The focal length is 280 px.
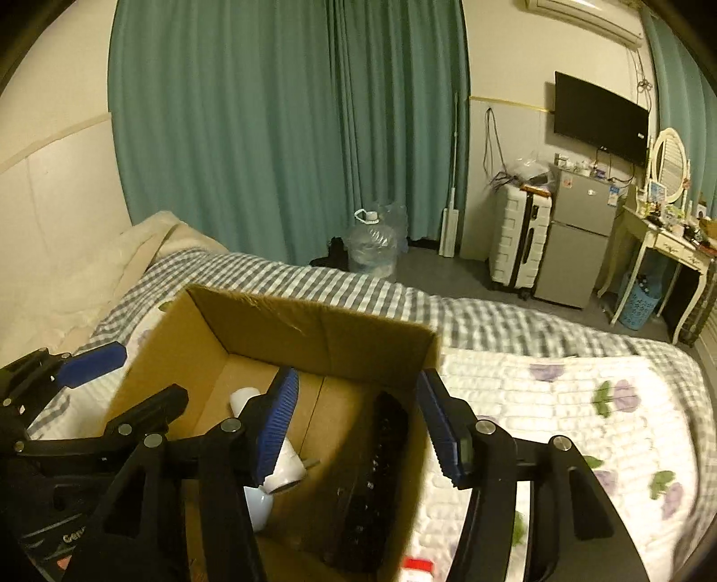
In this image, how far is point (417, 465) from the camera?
0.14 meters

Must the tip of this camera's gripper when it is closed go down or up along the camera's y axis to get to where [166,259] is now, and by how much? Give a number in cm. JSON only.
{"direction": "up", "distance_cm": 13.1}

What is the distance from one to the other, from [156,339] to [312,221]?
5.424 ft

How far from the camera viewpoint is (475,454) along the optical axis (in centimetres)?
6.8

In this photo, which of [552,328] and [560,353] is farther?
[552,328]

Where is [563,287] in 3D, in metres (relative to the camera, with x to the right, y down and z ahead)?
(1.216, -0.083, 1.307)

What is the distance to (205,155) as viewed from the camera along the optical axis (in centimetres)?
92.2

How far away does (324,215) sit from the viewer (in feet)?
6.05

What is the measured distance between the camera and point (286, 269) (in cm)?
44.1

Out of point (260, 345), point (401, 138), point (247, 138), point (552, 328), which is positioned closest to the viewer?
point (260, 345)

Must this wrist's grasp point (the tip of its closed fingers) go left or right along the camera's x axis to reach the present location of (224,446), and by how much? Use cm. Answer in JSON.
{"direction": "left", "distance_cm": 3.9}

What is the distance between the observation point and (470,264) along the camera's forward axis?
1.84 metres

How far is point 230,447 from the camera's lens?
6.5cm

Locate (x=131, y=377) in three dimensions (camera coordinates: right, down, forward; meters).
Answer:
(-0.177, 0.060, 0.155)

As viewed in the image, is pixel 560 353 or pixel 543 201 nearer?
pixel 560 353

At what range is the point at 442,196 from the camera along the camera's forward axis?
1.81m

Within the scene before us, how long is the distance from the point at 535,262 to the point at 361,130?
57.94 inches

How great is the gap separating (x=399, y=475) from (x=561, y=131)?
190.0cm

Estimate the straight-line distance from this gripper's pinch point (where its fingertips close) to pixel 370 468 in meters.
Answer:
0.10

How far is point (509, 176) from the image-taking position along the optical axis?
4.588ft

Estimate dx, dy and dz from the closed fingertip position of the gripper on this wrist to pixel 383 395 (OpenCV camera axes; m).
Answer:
(0.022, 0.049, 0.112)

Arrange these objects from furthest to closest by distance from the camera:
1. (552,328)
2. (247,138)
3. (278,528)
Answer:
(247,138)
(552,328)
(278,528)

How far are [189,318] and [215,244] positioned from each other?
56.4cm

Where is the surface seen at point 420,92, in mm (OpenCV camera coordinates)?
(413, -1400, 1429)

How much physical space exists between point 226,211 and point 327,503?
125.3 cm

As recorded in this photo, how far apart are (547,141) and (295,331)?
6.145 ft

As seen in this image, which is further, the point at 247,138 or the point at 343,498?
the point at 247,138
